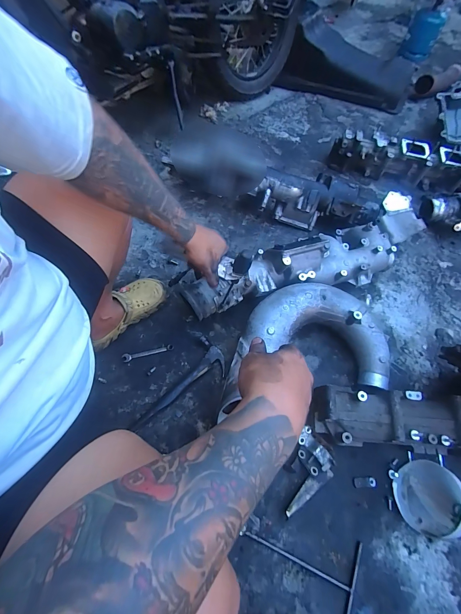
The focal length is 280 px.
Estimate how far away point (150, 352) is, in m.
0.797
